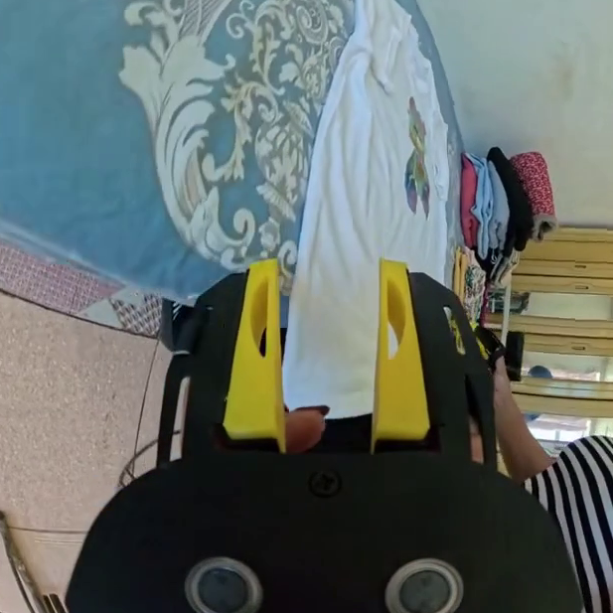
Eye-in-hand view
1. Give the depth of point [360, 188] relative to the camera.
12.2 inches.
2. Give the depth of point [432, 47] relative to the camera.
24.2 inches.
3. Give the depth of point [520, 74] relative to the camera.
24.3 inches.
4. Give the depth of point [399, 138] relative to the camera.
16.4 inches.
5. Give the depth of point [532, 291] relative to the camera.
58.4 inches.
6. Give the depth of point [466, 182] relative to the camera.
39.9 inches.
